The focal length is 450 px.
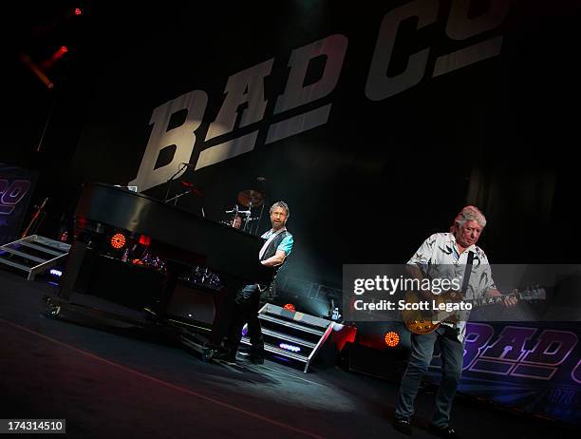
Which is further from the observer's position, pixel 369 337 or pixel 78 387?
pixel 369 337

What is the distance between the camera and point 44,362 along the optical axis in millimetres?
2189

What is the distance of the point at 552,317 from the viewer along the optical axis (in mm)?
5016

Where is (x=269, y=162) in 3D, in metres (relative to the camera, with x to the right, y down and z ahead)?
(-0.39, -1.06, 8.25)

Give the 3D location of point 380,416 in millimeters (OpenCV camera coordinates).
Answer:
(665, 1459, 3307)

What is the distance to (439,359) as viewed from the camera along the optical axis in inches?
217

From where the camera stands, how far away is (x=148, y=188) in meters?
8.80

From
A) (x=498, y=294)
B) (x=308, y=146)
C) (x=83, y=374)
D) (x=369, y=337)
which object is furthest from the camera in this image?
(x=308, y=146)

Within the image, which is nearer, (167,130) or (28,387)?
(28,387)

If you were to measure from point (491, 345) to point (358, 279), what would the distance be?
217cm

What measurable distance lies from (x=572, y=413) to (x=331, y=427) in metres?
3.46

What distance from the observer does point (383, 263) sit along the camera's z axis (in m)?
6.73

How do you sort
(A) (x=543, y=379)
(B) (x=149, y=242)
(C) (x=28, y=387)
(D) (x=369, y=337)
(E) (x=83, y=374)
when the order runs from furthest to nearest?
(D) (x=369, y=337) → (A) (x=543, y=379) → (B) (x=149, y=242) → (E) (x=83, y=374) → (C) (x=28, y=387)

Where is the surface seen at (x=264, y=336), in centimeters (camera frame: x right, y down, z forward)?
(-31, 137, 523)

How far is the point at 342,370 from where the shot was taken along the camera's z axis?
568cm

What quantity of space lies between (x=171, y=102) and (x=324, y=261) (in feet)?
15.4

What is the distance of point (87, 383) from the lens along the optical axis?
81.7 inches

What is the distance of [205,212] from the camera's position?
26.9ft

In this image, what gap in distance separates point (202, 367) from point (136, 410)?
142cm

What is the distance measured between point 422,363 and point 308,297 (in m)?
3.80

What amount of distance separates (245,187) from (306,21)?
3484mm

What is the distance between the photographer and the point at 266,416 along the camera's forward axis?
7.89ft
